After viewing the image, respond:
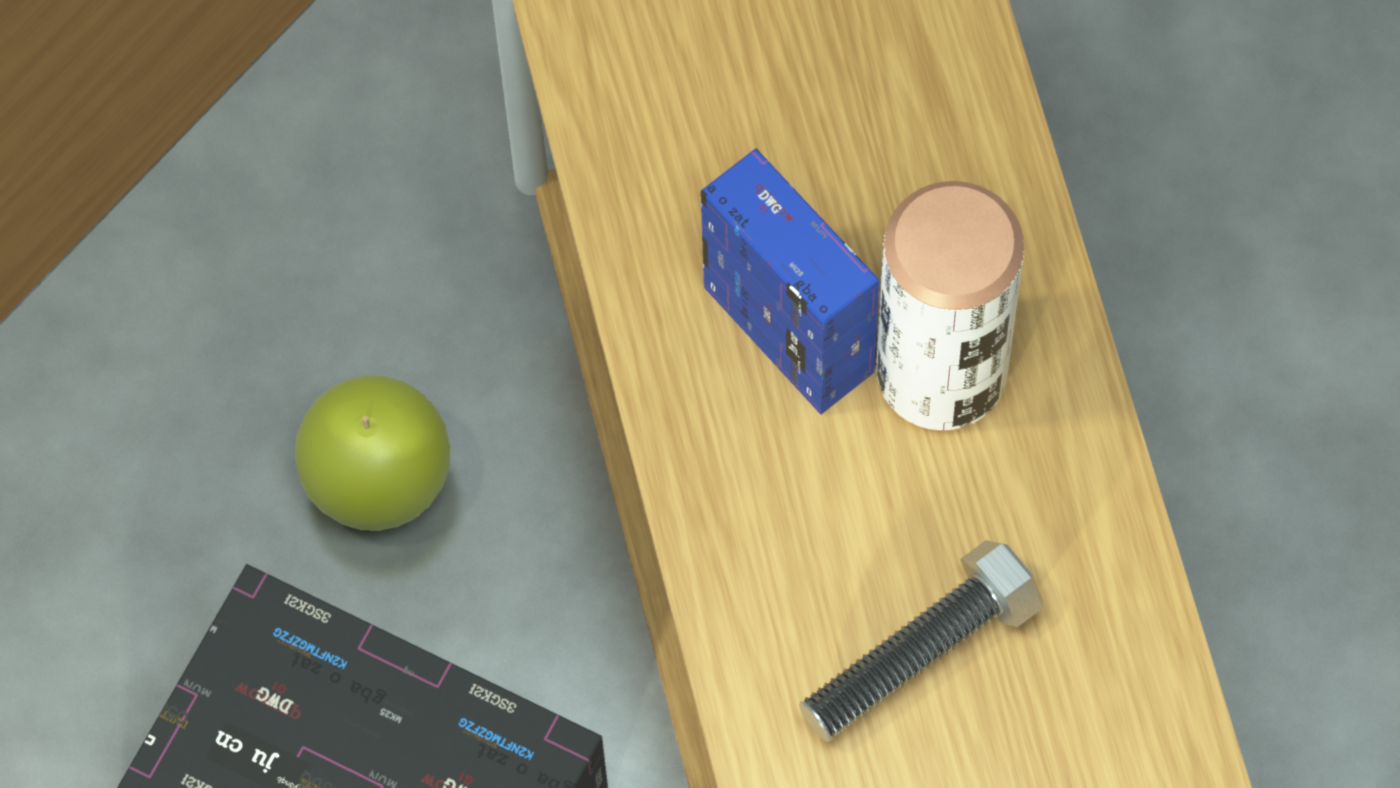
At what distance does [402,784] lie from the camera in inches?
72.32

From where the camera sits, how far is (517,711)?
1.85 m

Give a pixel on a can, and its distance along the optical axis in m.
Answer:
(948, 304), 1.660 m

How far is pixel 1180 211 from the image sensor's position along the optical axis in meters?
2.03

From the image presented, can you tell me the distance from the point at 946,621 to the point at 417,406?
12.64 inches

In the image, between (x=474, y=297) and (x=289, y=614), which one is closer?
(x=289, y=614)

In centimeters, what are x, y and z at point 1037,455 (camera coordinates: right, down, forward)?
(13.6, 2.5, 177.8)

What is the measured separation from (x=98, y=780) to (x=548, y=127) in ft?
1.18

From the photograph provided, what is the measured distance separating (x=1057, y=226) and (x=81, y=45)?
1.34m

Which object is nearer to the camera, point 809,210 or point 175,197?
point 809,210

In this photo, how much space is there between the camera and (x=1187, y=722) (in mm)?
1735

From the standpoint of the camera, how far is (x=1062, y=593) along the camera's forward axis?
1.76 metres

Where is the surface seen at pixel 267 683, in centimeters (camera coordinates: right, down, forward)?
(-18.2, 12.2, 185.4)

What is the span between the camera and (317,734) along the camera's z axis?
72.66 inches

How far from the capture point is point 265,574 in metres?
1.87

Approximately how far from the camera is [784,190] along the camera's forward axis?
1716mm

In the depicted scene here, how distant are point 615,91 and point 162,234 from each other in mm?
294

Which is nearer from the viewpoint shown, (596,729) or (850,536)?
(850,536)

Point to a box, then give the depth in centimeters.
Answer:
(789, 281), 170.1 centimeters
